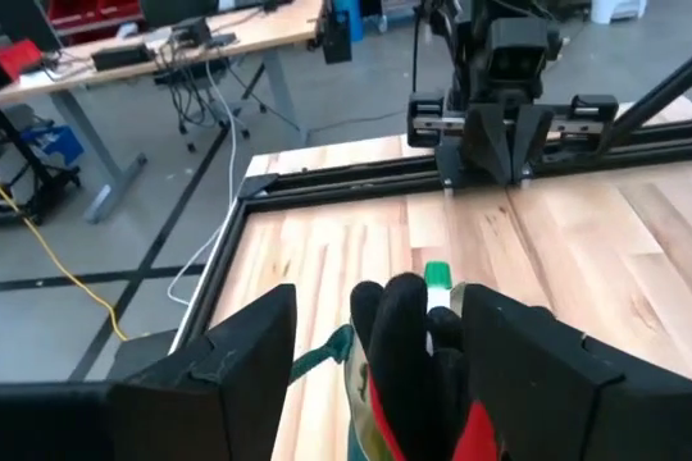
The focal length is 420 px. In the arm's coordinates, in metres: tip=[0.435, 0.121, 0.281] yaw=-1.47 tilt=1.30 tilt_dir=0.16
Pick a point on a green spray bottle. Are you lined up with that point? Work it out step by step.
Green spray bottle: at (437, 278)
Going straight down, the gripper lands at: (415, 444)
Gap right in the picture ~ 0.022 m
Gap up in the picture ~ 0.082 m
Picture right, in the arm's axes = (cos(yaw), sin(yaw)) = (cos(-1.47), sin(-1.47)) = (0.101, -0.995)
Picture up, in the arm's axes = (-sin(yaw), cos(yaw)) = (0.995, 0.101)
Move = gap right * picture right + gap up * picture up = 0.022 * (0.101, -0.995) + 0.082 * (0.995, 0.101) = (0.084, -0.014) m
Target = tip + move = (0.435, 0.121) + (0.084, -0.014) = (0.519, 0.107) m
Distance to move = sqrt(0.084**2 + (-0.014)**2) = 0.085 m
Lined up (within 0.02 m)? 0.085 >= 0.02, so no
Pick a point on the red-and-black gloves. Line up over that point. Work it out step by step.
Red-and-black gloves: at (413, 365)
Going straight down, the gripper lands at: (415, 444)
Gap right in the picture ~ 0.005 m
Gap up in the picture ~ 0.018 m
Picture right, in the arm's axes = (cos(yaw), sin(yaw)) = (cos(-1.47), sin(-1.47)) = (0.101, -0.995)
Picture up, in the arm's axes = (-sin(yaw), cos(yaw)) = (0.995, 0.101)
Move = gap right * picture right + gap up * picture up = 0.005 * (0.101, -0.995) + 0.018 * (0.995, 0.101) = (0.018, -0.003) m
Target = tip + move = (0.435, 0.121) + (0.018, -0.003) = (0.453, 0.118) m
Distance to move = sqrt(0.018**2 + (-0.003)**2) = 0.018 m
Lined up before the move (within 0.02 m)? 0.018 < 0.02, so yes
